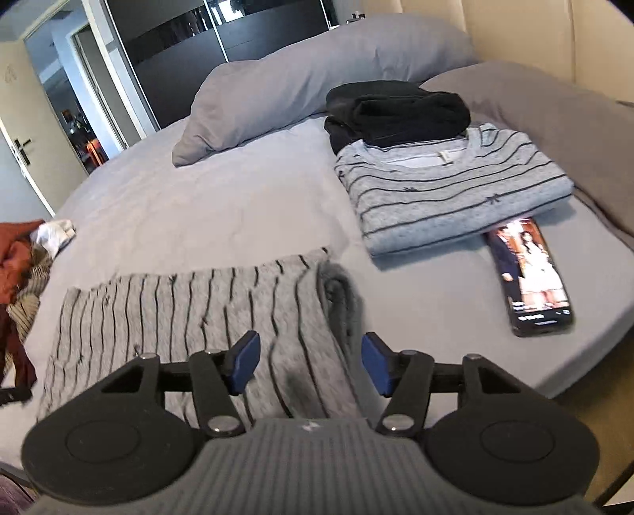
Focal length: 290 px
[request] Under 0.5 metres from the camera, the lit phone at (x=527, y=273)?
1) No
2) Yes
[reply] 2)
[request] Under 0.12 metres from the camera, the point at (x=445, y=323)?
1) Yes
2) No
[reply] 2)
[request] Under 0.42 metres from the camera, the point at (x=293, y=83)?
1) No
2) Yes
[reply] 1)
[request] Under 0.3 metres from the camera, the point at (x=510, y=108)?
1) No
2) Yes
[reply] 1)
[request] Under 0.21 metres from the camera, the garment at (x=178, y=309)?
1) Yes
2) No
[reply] 2)
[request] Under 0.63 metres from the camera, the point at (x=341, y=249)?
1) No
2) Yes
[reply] 2)
